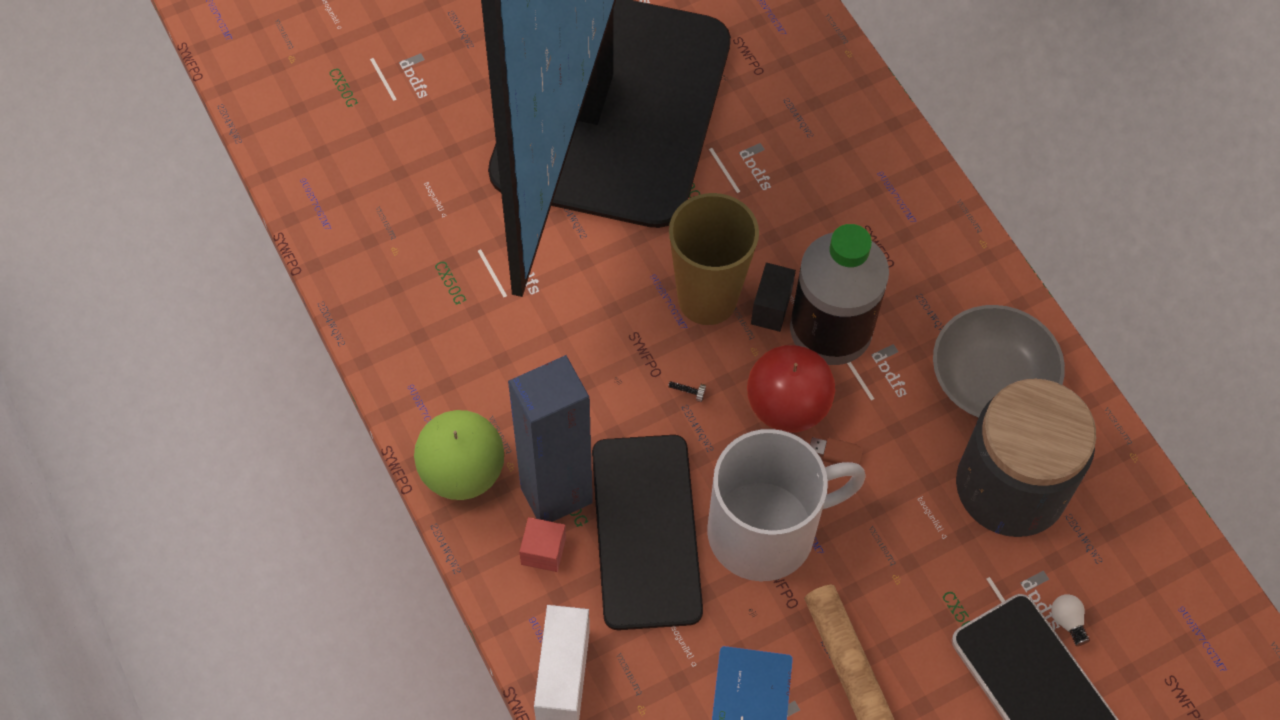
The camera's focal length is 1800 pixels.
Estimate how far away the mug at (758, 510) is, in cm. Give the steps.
Actual size ≈ 11.4 cm
Opposite edges: (720, 562), (809, 445)
Size in pixels = √((809 − 720)² + (562 − 445)²) = 147 px
Distance from the camera = focal length × actual size / size in pixels = 1800 × 11.4 / 147 = 139.6 cm
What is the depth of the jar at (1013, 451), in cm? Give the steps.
Actual size ≈ 8.3 cm
Opposite edges: (972, 434), (1080, 480)
Size in pixels = √((1080 − 972)² + (480 − 434)²) = 117 px
Distance from the camera = focal length × actual size / size in pixels = 1800 × 8.3 / 117 = 127.7 cm
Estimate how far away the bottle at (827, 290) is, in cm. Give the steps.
Actual size ≈ 6.5 cm
Opposite edges: (797, 283), (880, 304)
Size in pixels = √((880 − 797)² + (304 − 283)²) = 86 px
Distance from the camera = focal length × actual size / size in pixels = 1800 × 6.5 / 86 = 136.0 cm
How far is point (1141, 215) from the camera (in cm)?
223.6
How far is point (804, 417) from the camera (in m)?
1.37
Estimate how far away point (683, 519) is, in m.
1.37
